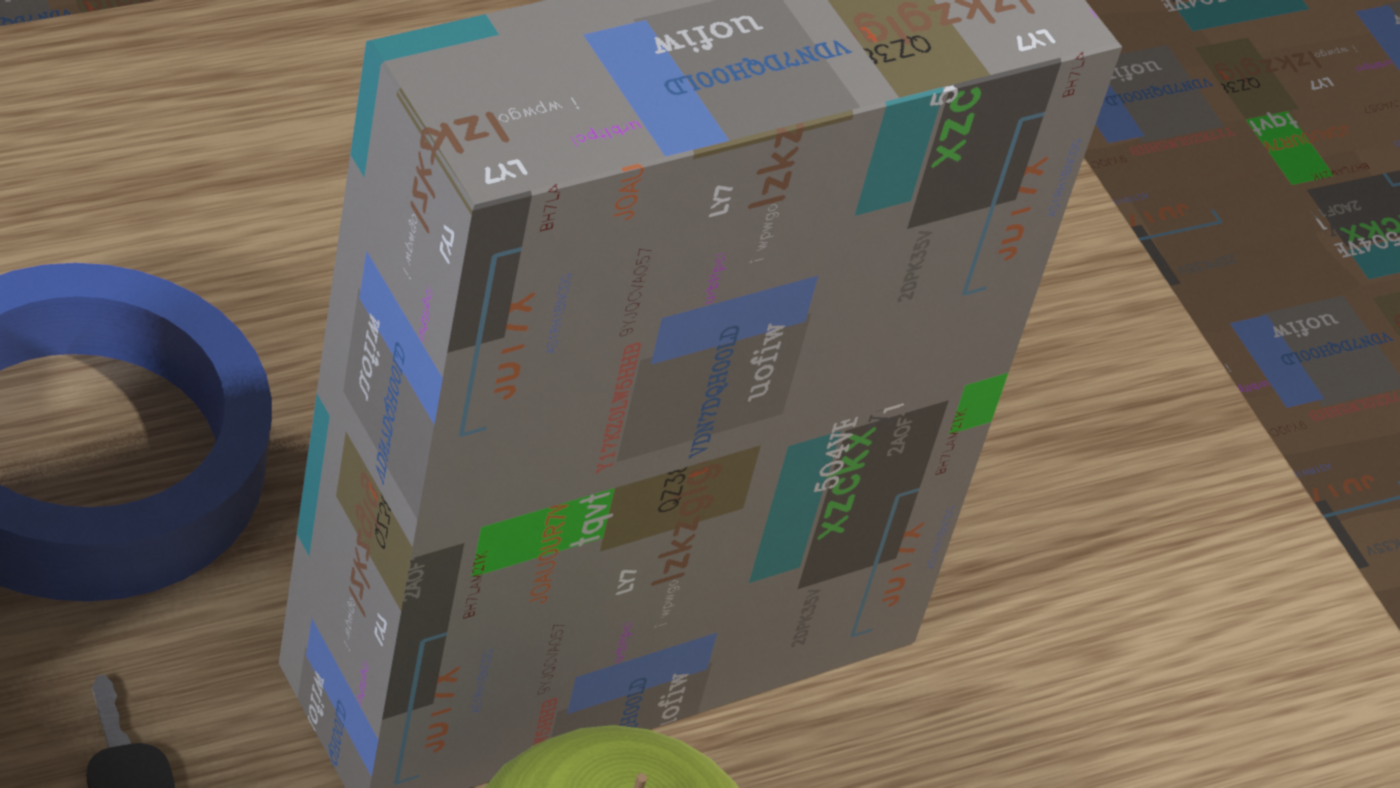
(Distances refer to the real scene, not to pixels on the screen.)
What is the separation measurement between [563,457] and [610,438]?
0.49 inches

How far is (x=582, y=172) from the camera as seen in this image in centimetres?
79.0

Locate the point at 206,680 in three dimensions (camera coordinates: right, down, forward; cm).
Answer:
(-13.1, 7.6, 96.6)

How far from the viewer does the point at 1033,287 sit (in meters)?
0.91

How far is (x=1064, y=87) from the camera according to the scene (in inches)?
33.47

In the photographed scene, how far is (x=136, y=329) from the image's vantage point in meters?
1.02

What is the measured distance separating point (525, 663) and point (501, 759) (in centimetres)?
4.1

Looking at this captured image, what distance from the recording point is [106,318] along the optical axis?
1.02m

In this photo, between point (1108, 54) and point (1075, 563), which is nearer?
point (1108, 54)

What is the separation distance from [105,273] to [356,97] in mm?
129

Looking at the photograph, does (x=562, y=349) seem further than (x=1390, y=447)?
No

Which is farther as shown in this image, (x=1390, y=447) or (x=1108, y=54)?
(x=1390, y=447)

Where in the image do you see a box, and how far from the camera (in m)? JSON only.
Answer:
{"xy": [662, 355], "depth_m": 0.852}

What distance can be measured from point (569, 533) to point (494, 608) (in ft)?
0.09

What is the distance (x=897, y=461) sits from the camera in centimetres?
93.9

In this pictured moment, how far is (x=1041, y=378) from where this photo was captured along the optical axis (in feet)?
3.58

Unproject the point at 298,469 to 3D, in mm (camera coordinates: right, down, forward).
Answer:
(-112, 21, 1020)

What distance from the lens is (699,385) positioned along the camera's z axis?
2.851ft
